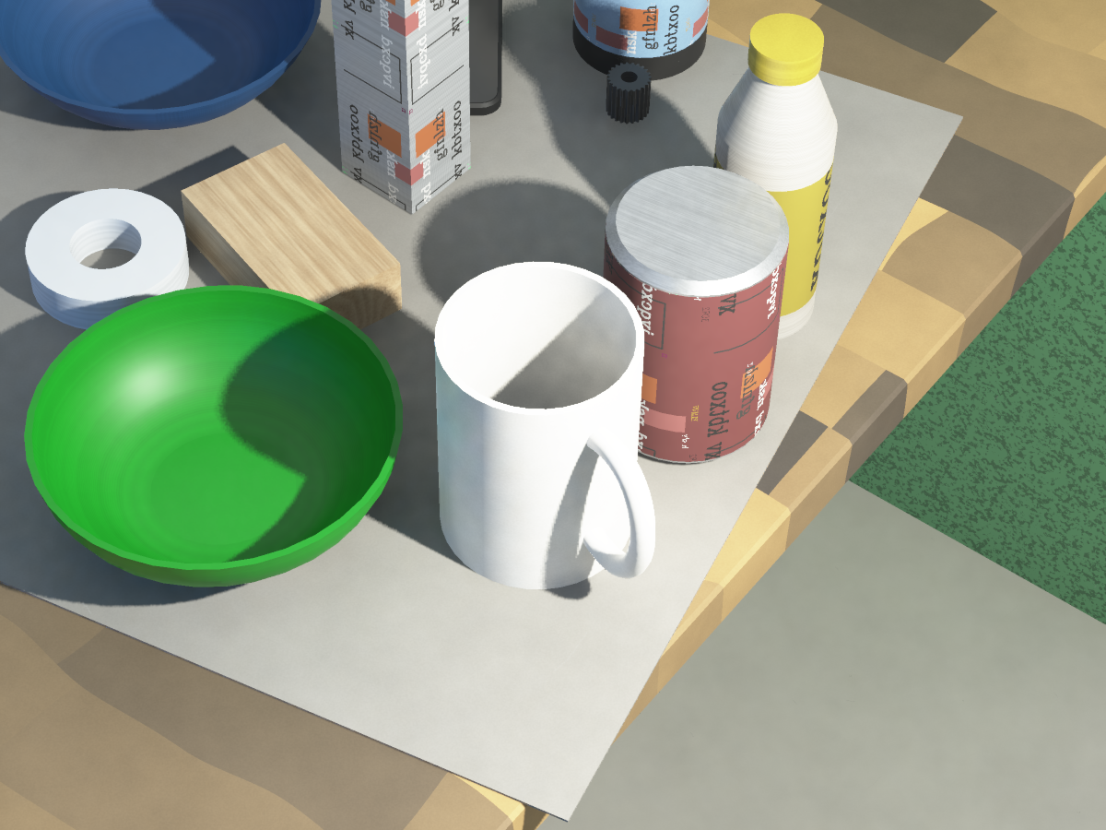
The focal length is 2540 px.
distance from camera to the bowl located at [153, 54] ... 48.8 inches.
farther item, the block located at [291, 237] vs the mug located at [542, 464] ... The block.
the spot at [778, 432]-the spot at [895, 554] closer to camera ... The spot at [778, 432].
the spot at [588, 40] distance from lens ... 48.6 inches.
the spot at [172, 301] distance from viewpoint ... 42.3 inches.
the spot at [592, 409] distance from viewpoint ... 37.7 inches.
